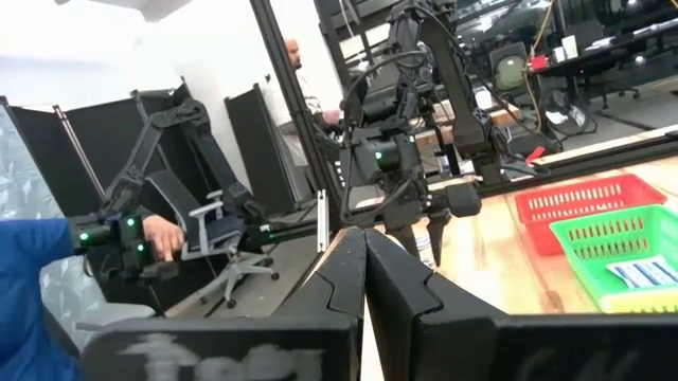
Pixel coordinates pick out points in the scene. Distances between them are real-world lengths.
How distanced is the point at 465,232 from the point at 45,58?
3.51 metres

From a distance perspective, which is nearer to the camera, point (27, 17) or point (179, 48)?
point (27, 17)

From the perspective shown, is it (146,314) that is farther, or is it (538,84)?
(538,84)

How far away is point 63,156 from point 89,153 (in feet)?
0.82

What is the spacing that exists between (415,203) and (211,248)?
2.59 meters

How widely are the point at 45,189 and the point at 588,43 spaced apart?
195.64 inches

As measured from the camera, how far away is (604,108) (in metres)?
3.80

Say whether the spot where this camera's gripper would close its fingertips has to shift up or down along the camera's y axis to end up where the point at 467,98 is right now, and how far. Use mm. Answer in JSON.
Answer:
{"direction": "up", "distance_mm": 192}

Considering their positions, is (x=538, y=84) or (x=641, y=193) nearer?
(x=641, y=193)

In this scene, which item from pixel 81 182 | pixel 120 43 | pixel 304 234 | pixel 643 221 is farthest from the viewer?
pixel 120 43

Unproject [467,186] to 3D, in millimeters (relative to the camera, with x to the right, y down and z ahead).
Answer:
(183, -3, 488)

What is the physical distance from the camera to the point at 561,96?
11.409ft

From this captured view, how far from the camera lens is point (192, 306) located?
299.4 cm

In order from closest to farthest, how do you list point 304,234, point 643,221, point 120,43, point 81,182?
1. point 643,221
2. point 304,234
3. point 81,182
4. point 120,43

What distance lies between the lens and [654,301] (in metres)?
0.27

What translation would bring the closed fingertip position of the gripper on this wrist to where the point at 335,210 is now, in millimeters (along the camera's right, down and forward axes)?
(-17, 34, 748)

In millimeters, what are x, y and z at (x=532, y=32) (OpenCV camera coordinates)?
(2188, -1761, 3853)

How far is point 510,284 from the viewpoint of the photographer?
0.44m

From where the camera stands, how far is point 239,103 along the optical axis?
3.69 metres

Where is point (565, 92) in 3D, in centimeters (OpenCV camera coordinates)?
(234.3, -99.1, 353.0)

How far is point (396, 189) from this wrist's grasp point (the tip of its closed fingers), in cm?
38.3

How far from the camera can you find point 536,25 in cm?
382.9

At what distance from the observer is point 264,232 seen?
95.7 centimetres

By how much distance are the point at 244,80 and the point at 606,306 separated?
3845mm

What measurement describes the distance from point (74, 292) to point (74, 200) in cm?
63.3

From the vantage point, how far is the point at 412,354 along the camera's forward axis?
0.205ft

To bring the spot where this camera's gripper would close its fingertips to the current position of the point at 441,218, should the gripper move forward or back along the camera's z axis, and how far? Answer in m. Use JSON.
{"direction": "forward", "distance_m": 0.391}
